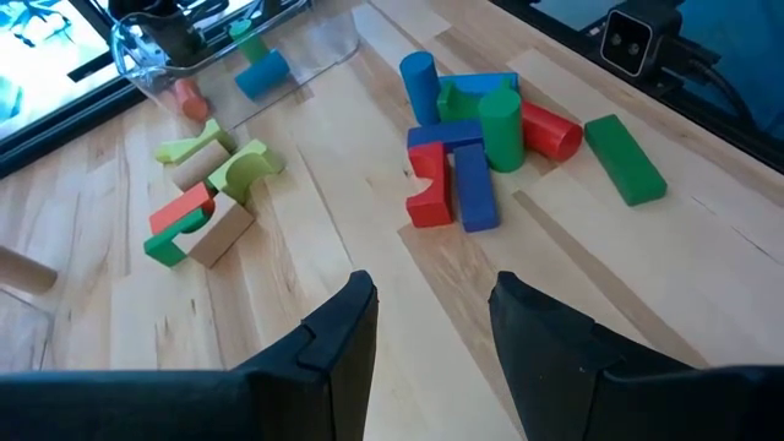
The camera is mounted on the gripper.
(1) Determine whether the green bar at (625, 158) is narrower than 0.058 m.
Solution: yes
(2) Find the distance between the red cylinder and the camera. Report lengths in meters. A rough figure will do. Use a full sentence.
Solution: From the lens, the red cylinder is about 0.29 m away.
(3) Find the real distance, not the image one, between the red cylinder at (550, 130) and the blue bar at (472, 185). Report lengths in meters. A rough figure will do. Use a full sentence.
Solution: The distance from the red cylinder to the blue bar at (472, 185) is 0.07 m.
